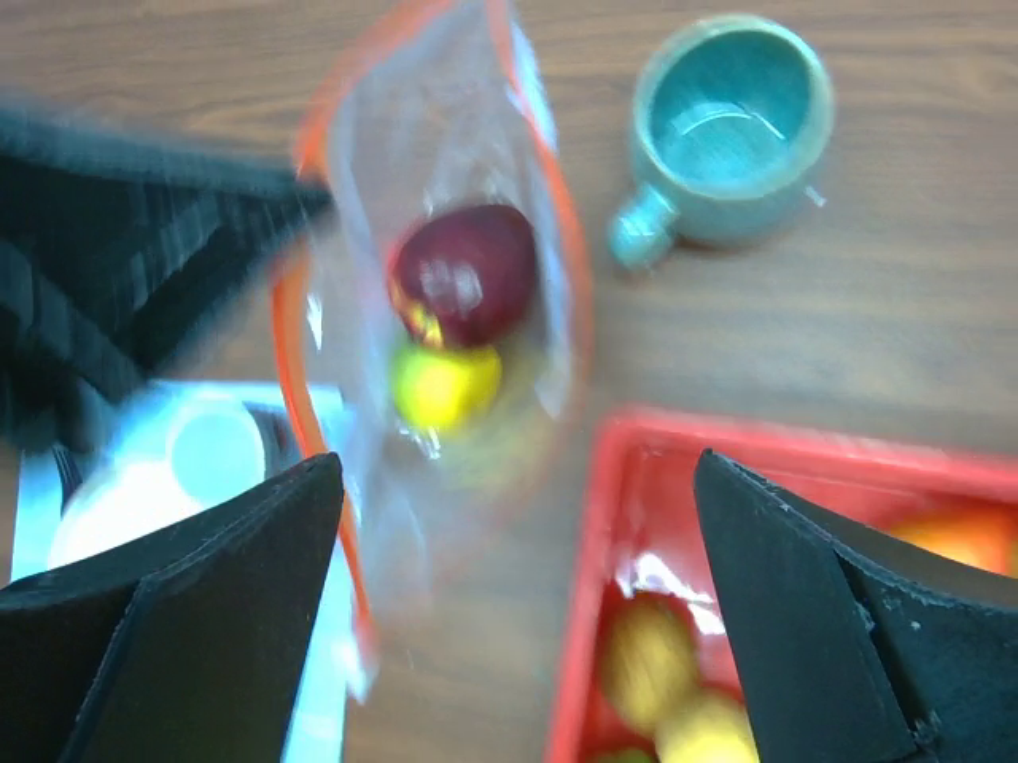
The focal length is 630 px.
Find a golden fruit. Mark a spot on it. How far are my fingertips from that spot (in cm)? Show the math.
Where the fingertips would meet: pixel (515, 466), depth ~ 14.9 cm
Golden fruit: pixel (648, 655), depth ~ 34.7 cm
Ahead = object depth - fingertip depth = 34.7 - 14.9 = 19.8 cm
Right of the fingertips ~ 7.2 cm
Down from the fingertips ~ 12.9 cm
Distance = sqrt(ahead**2 + right**2 + down**2) = sqrt(19.8**2 + 7.2**2 + 12.9**2) = 24.7 cm
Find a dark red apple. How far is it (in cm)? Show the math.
Pixel: (465, 269)
Edges: (388, 288), (536, 267)
Size in the image = sqrt((536 - 388)**2 + (288 - 267)**2) = 149 px
Actual size ~ 8.0 cm
Depth = focal length * actual size / size in the image = 630 * 8.0 / 149 = 33.8 cm
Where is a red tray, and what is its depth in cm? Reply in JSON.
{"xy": [641, 544], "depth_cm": 39.4}
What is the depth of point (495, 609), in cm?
41.8
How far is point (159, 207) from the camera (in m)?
0.148
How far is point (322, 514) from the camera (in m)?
0.133
